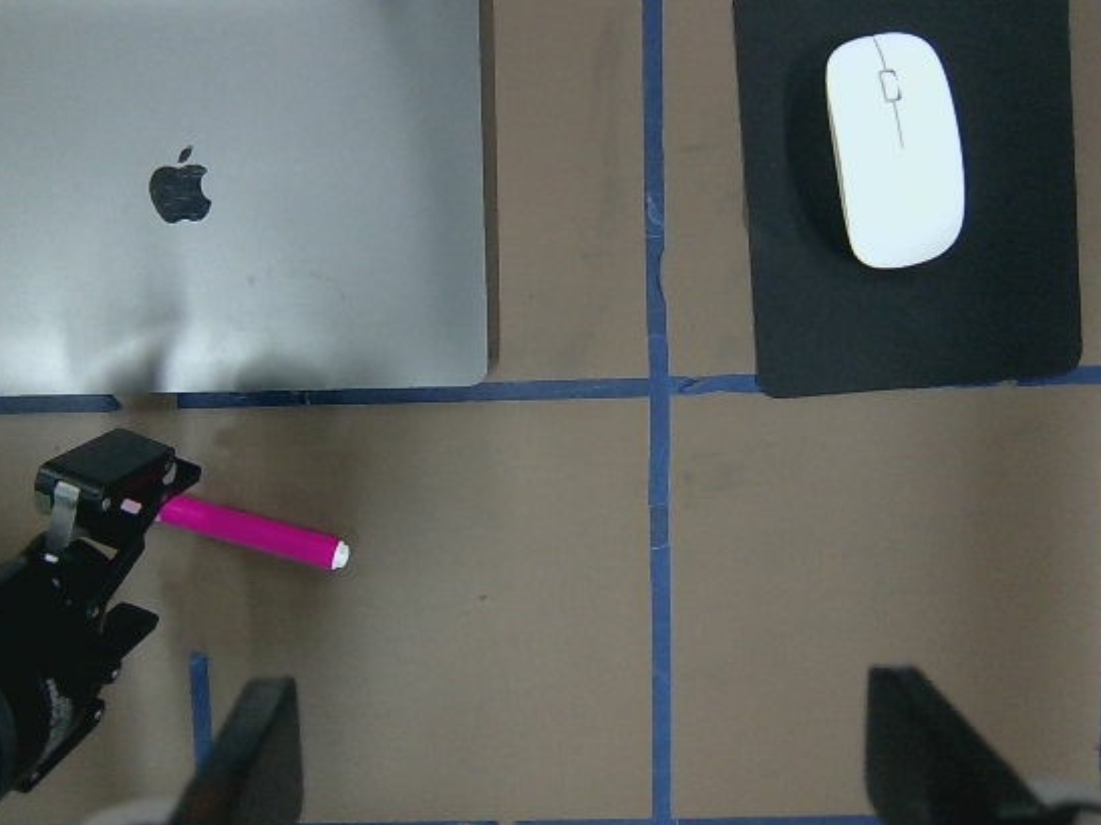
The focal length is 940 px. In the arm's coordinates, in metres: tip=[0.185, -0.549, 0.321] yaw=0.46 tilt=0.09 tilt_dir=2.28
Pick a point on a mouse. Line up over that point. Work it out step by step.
Mouse: pixel (894, 125)
Spot straight below the gripper: (547, 449)
Gap right in the image ≈ 0.168 m
Gap up in the image ≈ 0.156 m
Image right, in the arm's axes = (cos(yaw), sin(yaw)) = (cos(0.46), sin(0.46)) = (0.896, 0.444)
Image up, in the arm's axes = (-sin(yaw), cos(yaw)) = (-0.444, 0.896)
Move = gap right × image right + gap up × image up = 0.168 × (0.896, 0.444) + 0.156 × (-0.444, 0.896) = (0.081, 0.214) m
Goal = tip + move = (0.185, -0.549) + (0.081, 0.214) = (0.266, -0.335) m
Length of the move = √(0.081² + 0.214²) = 0.229 m
Lined up before the move (within 0.02 m)? 0.229 ≥ 0.02, so no
